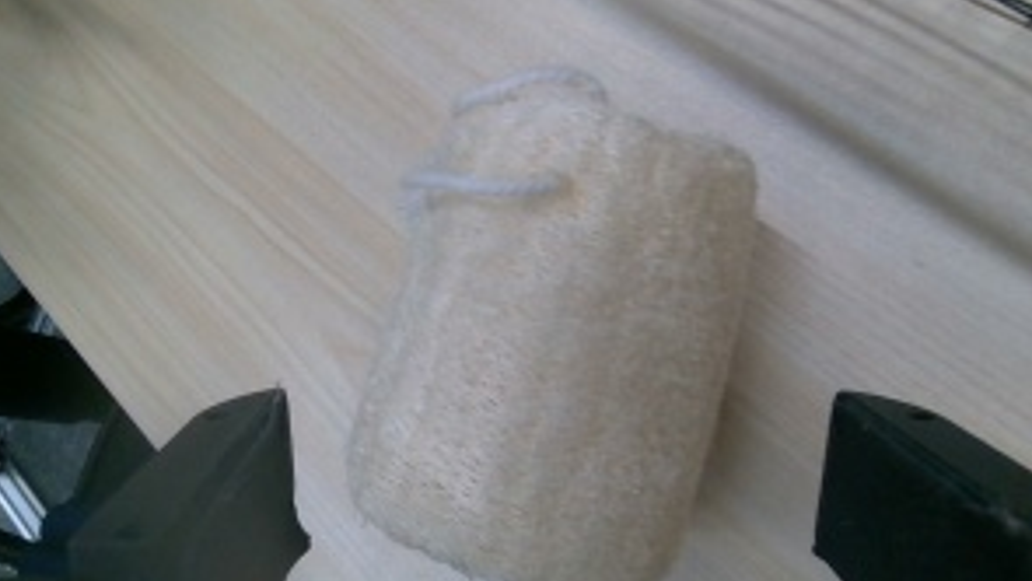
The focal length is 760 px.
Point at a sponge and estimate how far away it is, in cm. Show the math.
Location: (561, 404)
Endpoints: (493, 580), (609, 104)
Size in the image = √((609 − 493)² + (580 − 104)²) = 490 px
Real size ≈ 7.7 cm
Distance from the camera = focal length × real size ÷ size in the image = 760 × 7.7 ÷ 490 = 11.9 cm
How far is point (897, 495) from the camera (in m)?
0.080
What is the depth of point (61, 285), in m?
0.273
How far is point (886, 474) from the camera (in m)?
0.082
